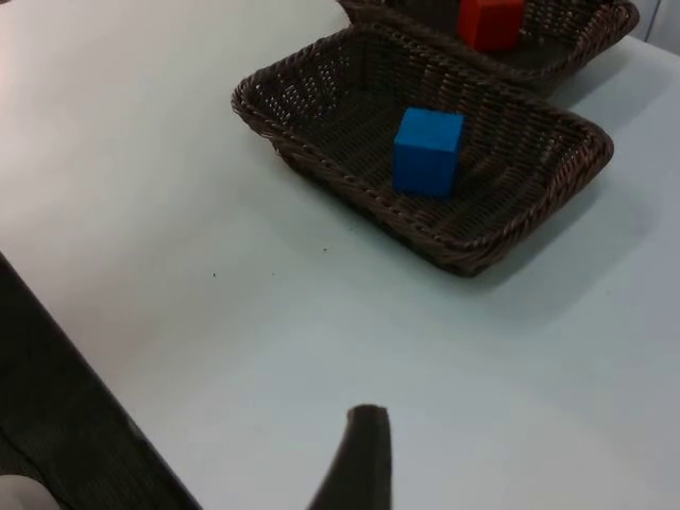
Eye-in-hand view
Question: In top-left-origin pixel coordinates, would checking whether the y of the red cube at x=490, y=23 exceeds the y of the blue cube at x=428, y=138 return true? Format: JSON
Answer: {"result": "no"}

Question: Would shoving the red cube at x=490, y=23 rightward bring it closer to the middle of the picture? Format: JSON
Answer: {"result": "no"}

